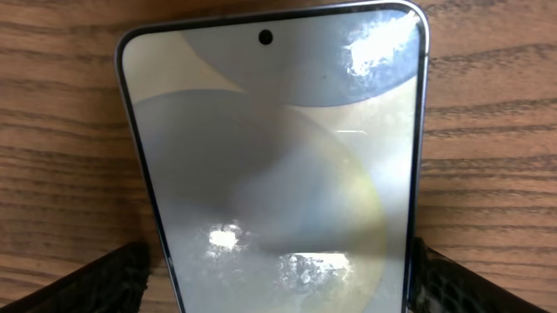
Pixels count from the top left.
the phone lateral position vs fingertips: Left: 0.1 centimeters
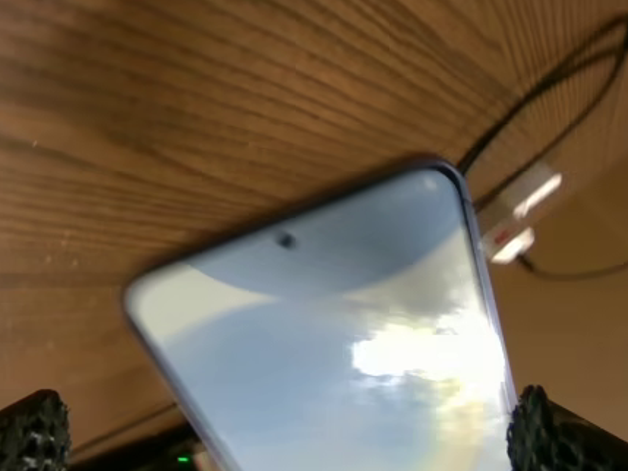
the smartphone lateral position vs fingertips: Right: 1.1 centimeters
